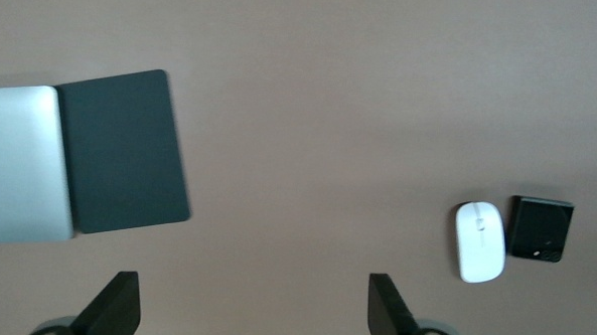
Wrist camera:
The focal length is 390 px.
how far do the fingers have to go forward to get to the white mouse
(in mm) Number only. 343
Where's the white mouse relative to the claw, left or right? right
